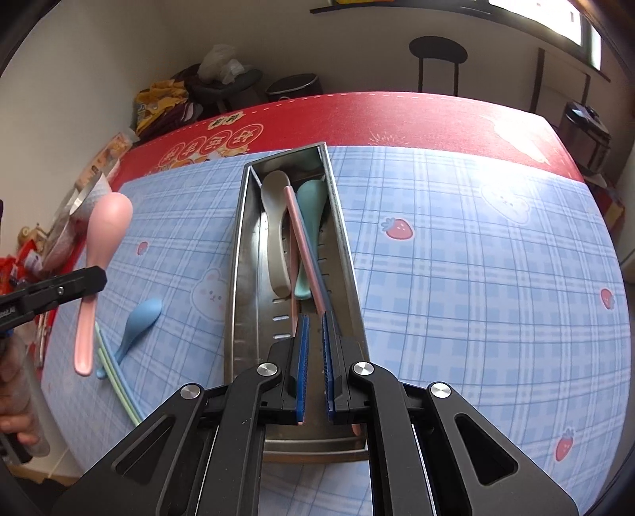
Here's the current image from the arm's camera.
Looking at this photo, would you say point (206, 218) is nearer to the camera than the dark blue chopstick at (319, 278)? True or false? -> false
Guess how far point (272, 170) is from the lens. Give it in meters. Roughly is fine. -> 0.27
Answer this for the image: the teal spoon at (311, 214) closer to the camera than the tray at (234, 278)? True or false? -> false
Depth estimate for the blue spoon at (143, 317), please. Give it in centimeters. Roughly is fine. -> 22
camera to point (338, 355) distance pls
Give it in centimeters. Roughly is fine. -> 9
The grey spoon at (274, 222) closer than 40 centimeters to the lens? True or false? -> true
